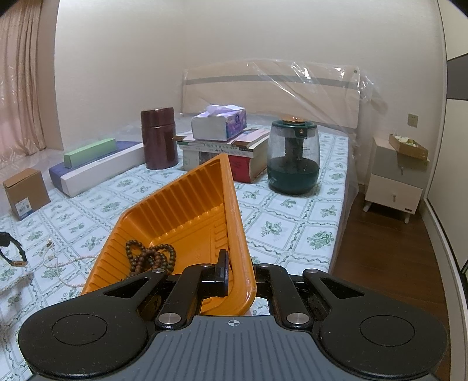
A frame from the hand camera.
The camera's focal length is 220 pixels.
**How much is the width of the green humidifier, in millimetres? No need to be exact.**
119 mm

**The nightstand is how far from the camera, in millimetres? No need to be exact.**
1100 mm

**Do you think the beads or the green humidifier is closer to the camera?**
the beads

